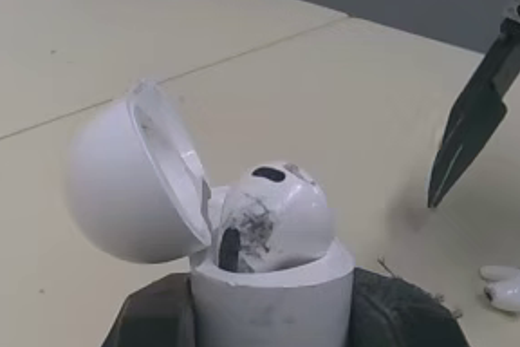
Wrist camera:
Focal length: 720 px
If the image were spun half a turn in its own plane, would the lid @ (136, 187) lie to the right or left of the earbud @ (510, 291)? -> right
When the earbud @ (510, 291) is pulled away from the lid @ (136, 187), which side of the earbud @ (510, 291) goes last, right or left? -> left
